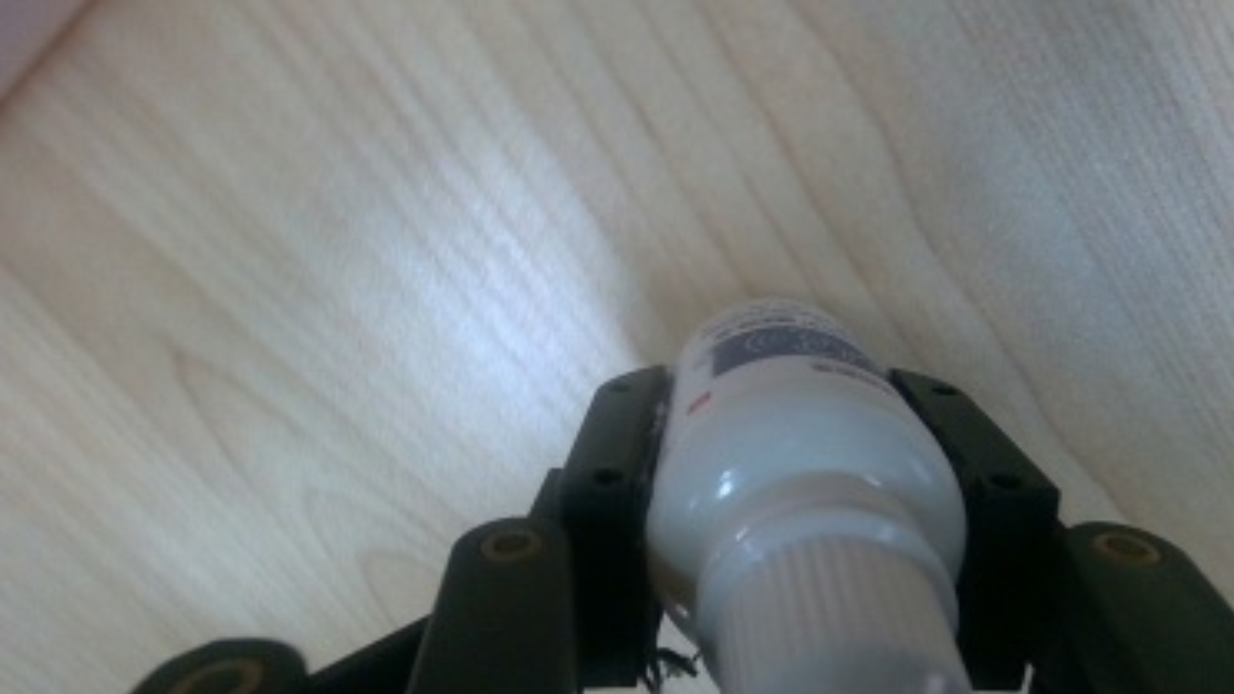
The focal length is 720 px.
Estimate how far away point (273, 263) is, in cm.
11.4
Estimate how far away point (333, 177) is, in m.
0.11
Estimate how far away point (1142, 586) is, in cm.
6.5
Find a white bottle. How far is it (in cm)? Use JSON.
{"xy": [807, 522], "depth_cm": 6.3}
